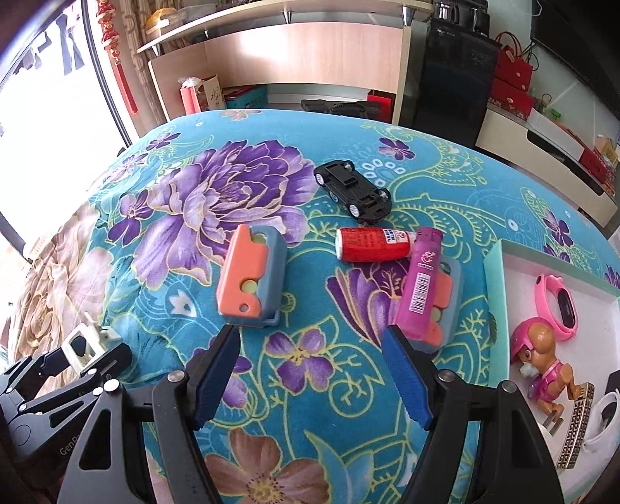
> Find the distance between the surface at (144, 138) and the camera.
Roughly 333 mm.
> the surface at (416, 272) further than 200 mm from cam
No.
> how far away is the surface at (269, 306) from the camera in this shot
Roughly 136 mm.
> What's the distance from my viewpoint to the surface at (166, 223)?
Roughly 201 mm.
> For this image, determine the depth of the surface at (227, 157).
Roughly 252 mm.
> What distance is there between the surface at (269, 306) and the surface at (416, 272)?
Roughly 91 mm.
